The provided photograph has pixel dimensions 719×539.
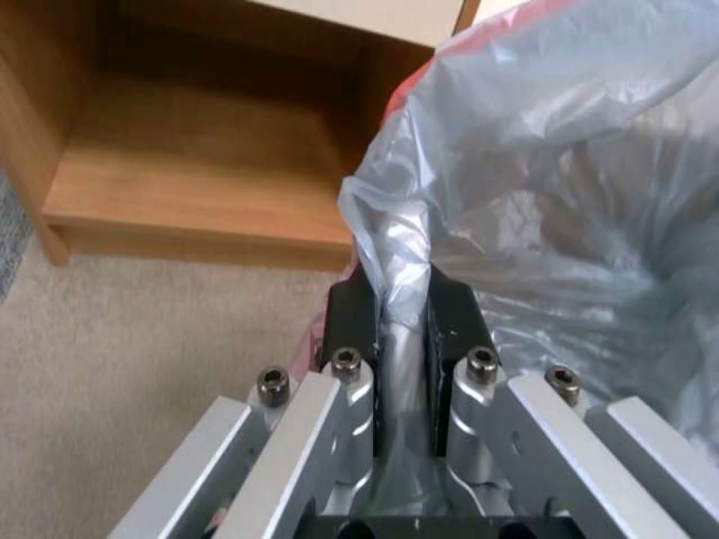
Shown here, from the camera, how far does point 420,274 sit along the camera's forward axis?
114 millimetres

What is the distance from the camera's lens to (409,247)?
115mm

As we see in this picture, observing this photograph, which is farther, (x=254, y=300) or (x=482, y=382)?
(x=254, y=300)

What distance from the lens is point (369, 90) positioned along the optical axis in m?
0.533

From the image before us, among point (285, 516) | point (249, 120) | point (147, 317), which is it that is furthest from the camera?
point (249, 120)

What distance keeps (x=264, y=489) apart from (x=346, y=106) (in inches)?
22.40

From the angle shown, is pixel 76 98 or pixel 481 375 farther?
pixel 76 98

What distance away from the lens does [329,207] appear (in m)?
0.479

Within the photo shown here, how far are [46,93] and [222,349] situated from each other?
0.267 metres

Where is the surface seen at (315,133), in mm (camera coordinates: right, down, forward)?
(-64, -149, 538)

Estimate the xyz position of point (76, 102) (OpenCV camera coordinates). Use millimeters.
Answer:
(-338, -148, 433)

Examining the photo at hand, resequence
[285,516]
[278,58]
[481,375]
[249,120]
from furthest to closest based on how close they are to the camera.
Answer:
[278,58], [249,120], [481,375], [285,516]

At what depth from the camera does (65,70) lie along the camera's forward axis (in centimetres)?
40.9

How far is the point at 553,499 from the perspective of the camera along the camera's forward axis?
68 millimetres

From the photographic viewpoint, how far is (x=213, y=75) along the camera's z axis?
53.8 centimetres

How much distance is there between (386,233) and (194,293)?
39.8 centimetres

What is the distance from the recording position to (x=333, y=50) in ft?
2.026

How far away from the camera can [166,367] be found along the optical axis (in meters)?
0.407

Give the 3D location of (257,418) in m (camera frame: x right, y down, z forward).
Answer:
(-0.024, 0.027, 0.087)

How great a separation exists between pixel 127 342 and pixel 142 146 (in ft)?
0.587

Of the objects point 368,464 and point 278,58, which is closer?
point 368,464

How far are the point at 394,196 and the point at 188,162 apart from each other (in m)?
0.409

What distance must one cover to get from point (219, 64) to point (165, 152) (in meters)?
0.164
